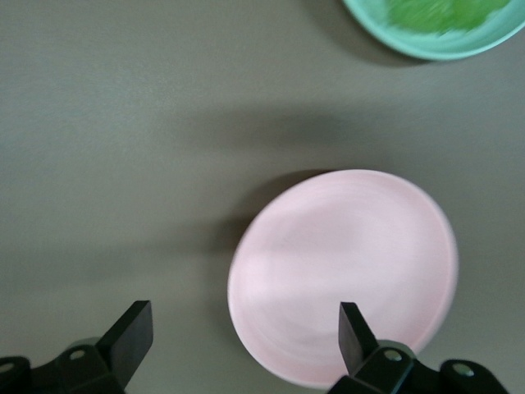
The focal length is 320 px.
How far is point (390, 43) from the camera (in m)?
0.240
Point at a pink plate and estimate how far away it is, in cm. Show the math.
Pixel: (358, 235)
Endpoints: (231, 317), (450, 230)
Size in the image = sqrt((450 - 231)**2 + (317 - 230)**2) = 236 px
True size ~ 20.3 cm
Distance from the camera = focal length * true size / size in the image = 320 * 20.3 / 236 = 27.5 cm
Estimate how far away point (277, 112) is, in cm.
25.4
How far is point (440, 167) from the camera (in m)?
0.287
